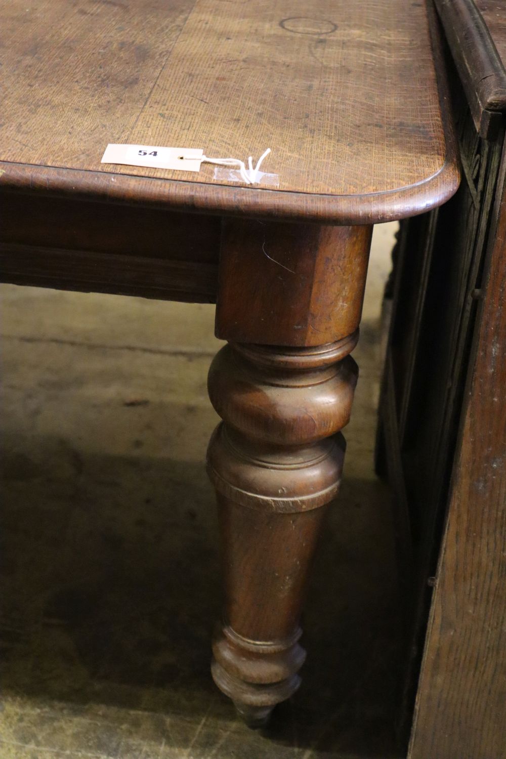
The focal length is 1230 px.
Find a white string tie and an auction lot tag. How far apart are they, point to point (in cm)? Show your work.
White string tie: at (236, 162), depth ≈ 121.3 cm
Auction lot tag: at (154, 156), depth ≈ 121.8 cm
Difference in the image plane ≈ 8.1 cm
Depth difference = 121.8 − 121.3 = 0.5 cm
Straight-line distance = √(difference in the image plane² + depth difference²) = √(8.1² + 0.5²) = 8.1 cm
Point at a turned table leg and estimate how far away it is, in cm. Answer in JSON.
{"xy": [279, 438], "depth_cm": 135.3}
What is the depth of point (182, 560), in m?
1.980
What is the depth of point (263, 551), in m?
1.452
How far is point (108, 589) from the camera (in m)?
1.896
